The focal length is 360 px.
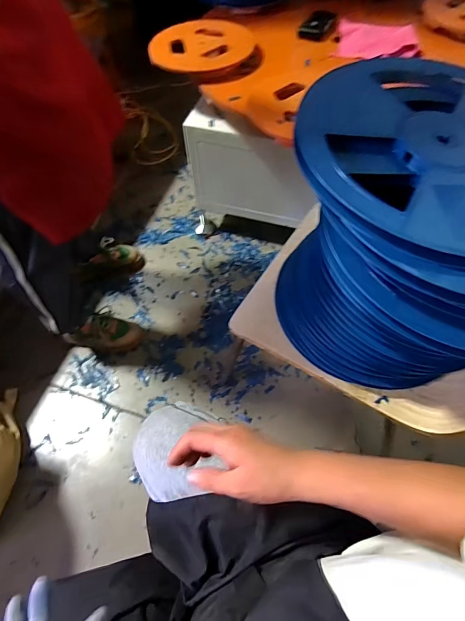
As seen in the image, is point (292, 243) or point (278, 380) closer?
point (292, 243)

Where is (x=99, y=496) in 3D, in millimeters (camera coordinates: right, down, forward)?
(-329, 461, 904)

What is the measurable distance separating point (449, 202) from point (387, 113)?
14.0 centimetres

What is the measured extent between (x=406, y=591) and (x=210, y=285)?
3.323ft

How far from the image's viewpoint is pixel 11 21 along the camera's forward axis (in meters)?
0.472

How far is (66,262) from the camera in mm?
869

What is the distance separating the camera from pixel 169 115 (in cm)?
162.1

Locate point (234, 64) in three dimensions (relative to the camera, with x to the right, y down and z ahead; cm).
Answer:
(0.5, -59.7, 88.4)

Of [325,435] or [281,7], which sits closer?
[325,435]

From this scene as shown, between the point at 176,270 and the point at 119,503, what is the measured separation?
0.693 meters

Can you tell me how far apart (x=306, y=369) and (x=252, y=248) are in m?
0.700

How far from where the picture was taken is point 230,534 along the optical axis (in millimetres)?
483

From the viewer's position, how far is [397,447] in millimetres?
913

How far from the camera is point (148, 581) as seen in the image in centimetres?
52.9

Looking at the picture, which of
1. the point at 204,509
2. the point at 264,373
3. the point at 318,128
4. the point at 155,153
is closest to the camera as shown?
the point at 318,128

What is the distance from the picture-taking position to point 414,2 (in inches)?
40.62

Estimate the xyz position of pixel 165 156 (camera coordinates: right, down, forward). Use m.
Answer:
(-0.267, -0.611, 1.445)

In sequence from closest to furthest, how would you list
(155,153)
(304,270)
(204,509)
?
(204,509) < (304,270) < (155,153)

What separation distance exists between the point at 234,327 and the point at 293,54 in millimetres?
774

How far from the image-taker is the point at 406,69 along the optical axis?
46.8 cm

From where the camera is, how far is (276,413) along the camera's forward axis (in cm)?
98.3

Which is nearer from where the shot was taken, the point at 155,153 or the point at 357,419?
the point at 357,419

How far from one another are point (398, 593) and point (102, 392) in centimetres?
93.1
